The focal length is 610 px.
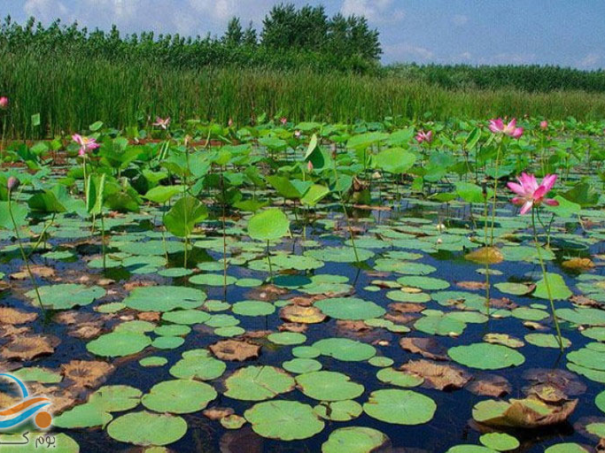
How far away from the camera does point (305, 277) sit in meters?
2.10

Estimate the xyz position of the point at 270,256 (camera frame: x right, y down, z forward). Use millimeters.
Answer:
(-121, 113, 2332)

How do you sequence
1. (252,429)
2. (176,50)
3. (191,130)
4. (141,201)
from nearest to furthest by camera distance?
1. (252,429)
2. (141,201)
3. (191,130)
4. (176,50)

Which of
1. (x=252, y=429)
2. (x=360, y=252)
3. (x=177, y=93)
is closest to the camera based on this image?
(x=252, y=429)

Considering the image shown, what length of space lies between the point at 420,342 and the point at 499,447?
475mm

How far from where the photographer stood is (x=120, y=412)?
3.87ft

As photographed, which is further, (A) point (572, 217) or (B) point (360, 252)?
(A) point (572, 217)

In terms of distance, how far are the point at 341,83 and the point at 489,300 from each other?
7.93m

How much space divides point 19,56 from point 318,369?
7.09m

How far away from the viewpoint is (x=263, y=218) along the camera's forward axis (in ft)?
6.92

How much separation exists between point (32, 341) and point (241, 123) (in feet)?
22.4

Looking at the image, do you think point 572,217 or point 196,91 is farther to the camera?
point 196,91

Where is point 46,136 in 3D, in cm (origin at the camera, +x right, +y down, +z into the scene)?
(-257, -90, 623)

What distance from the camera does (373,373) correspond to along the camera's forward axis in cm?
137

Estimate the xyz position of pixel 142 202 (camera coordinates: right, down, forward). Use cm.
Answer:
(-79, -12, 303)

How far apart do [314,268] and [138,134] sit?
11.6 feet

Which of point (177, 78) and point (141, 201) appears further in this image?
point (177, 78)

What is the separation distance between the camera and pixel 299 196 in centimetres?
260

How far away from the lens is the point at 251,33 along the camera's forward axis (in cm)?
3468

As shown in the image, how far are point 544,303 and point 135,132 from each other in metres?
3.78

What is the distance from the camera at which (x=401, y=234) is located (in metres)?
2.76

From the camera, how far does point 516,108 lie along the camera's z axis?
13.3 metres

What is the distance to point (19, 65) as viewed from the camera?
6083 millimetres
